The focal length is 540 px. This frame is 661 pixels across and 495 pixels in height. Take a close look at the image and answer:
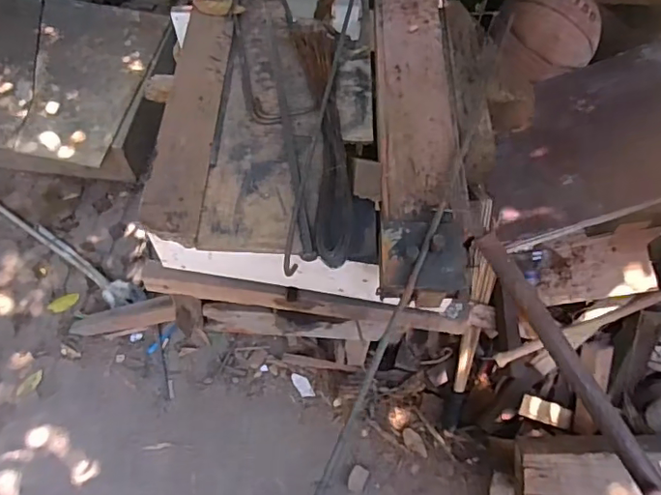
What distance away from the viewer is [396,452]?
4.225ft

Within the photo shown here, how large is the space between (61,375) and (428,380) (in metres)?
0.906

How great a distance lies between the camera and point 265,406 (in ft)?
4.440

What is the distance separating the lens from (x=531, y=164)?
1.049 metres

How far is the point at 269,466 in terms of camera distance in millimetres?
1305

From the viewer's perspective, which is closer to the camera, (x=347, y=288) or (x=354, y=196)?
(x=354, y=196)

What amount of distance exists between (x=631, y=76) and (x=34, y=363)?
1539 mm

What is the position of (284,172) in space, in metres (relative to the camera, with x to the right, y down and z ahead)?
(-0.066, -0.108, 0.766)

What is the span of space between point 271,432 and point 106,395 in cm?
41.8

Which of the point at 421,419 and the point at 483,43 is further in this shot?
the point at 421,419

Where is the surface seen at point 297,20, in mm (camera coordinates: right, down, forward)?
(-59, -398, 923)

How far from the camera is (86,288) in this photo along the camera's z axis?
145.0cm

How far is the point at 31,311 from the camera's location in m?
1.417

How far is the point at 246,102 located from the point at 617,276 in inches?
31.11

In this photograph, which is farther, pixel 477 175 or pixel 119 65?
pixel 119 65

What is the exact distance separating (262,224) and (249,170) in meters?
0.094

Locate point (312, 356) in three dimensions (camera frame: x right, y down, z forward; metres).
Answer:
(-0.046, 0.273, 1.378)

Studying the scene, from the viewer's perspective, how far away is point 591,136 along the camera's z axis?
1.051 m

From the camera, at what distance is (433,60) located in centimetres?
82.9

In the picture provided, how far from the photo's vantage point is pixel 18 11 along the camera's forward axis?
160.6 cm

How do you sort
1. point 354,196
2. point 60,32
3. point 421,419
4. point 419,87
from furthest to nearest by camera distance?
point 60,32 > point 421,419 > point 419,87 > point 354,196

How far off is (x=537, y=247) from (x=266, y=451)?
786mm

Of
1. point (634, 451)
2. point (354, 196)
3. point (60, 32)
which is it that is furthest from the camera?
point (60, 32)
